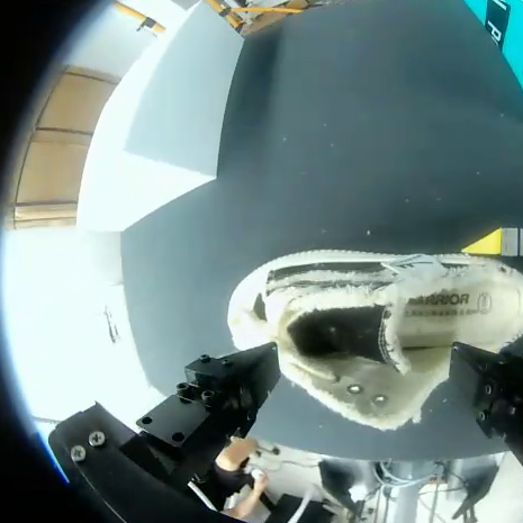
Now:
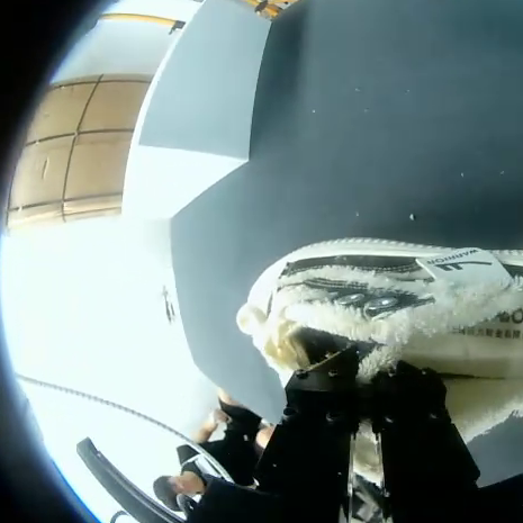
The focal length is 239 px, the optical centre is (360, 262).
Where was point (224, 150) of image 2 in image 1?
[193, 165]
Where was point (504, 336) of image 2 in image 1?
[445, 315]
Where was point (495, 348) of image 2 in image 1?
[440, 324]
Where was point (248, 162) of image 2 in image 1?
[214, 179]
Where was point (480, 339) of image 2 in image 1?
[428, 318]
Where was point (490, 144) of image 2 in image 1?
[430, 175]
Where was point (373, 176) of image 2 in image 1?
[335, 198]
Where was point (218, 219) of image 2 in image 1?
[179, 233]
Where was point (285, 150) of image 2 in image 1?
[252, 170]
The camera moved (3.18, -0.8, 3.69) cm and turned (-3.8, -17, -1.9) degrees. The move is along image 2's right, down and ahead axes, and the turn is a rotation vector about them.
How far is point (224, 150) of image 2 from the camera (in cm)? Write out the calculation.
Match in image 1: (193, 165)
Lens distortion: too large to triangulate
Depth ≈ 21.4 cm
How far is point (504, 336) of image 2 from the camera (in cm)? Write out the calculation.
Match in image 1: (445, 315)
Lens distortion: too large to triangulate
Depth ≈ 10.9 cm
